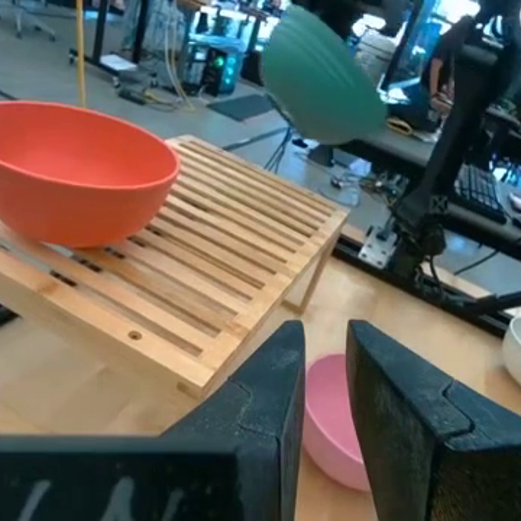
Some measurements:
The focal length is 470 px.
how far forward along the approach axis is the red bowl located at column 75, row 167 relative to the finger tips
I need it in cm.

30.5 centimetres.

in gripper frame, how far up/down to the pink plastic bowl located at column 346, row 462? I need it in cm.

Down by 24.1 centimetres.

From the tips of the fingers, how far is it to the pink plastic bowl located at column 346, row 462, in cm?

33.1 centimetres.

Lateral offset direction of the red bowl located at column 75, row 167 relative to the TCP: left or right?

Left.

